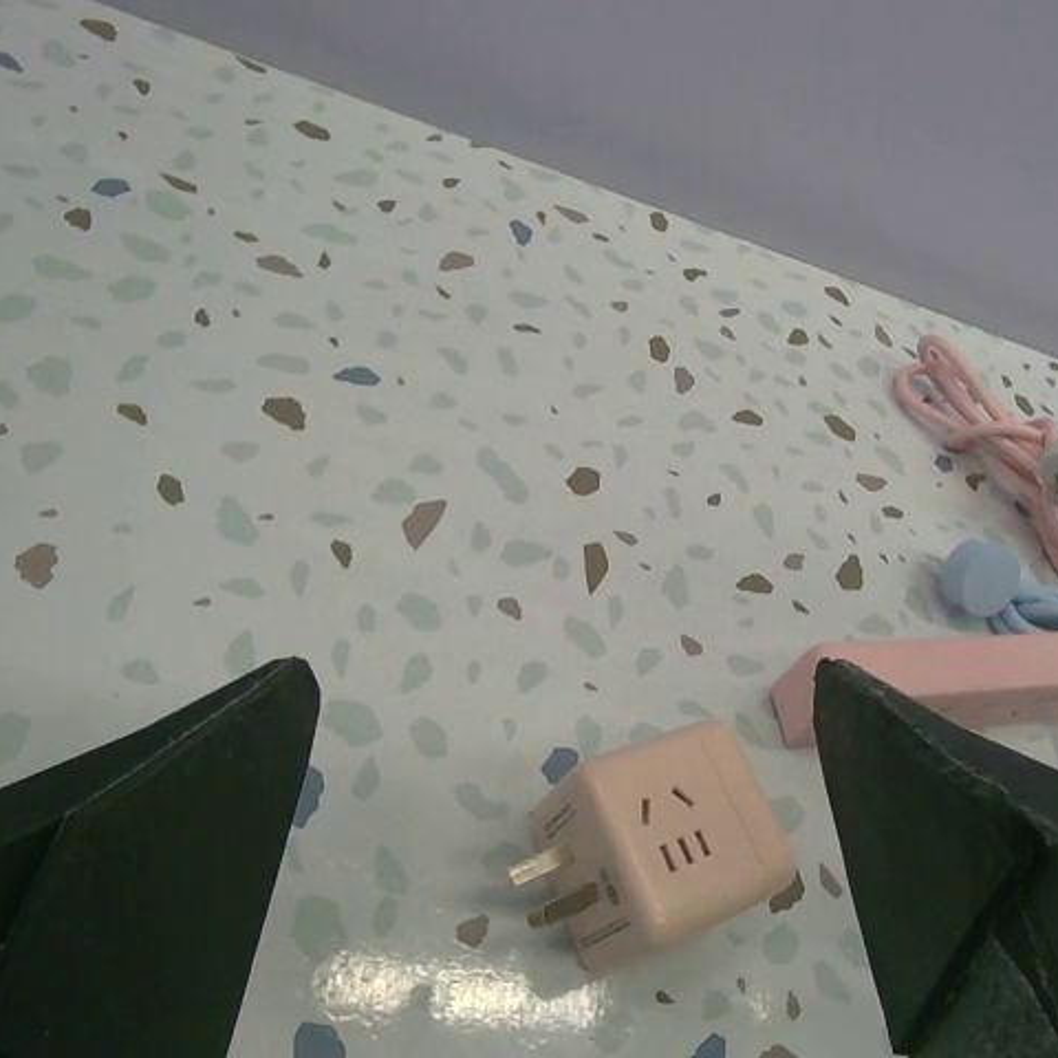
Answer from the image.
Shove the plug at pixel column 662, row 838 away from the pink power strip: does it go left or right in this picture? -> Left.
If the box drawn around the pink power strip is expanded until it covers the plug too, which vertical edge of the box stays where it was, the left or right one? -> Right.
